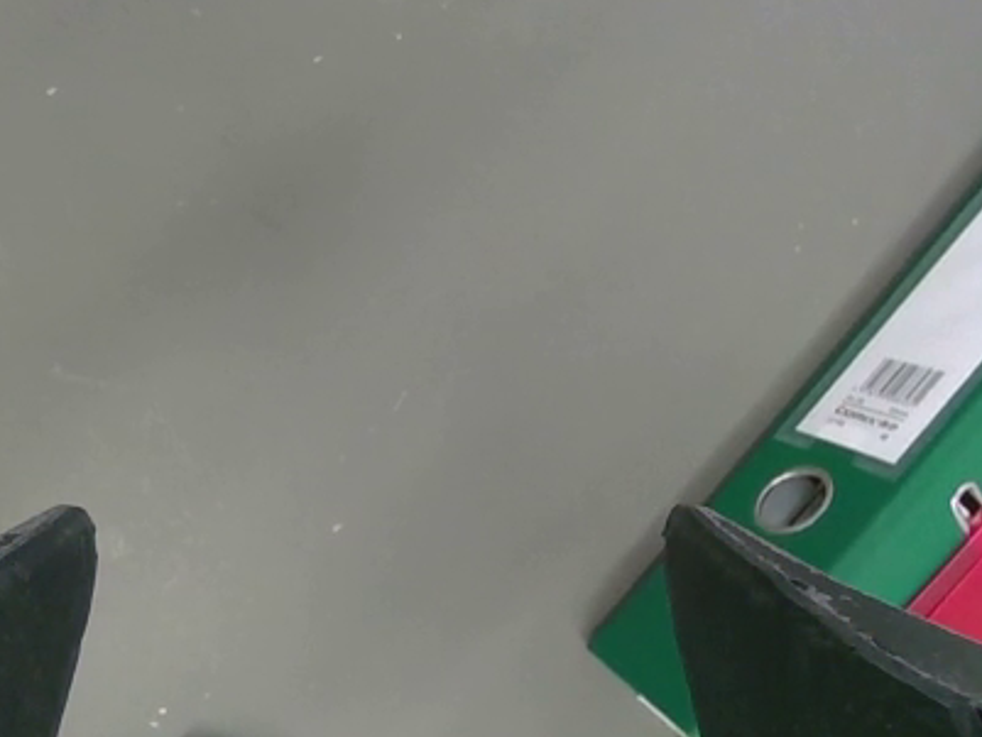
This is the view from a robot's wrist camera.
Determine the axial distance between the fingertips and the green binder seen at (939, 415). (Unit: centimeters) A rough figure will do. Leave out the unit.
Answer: 12
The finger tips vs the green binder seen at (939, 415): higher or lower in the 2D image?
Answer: lower
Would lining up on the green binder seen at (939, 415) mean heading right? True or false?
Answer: true
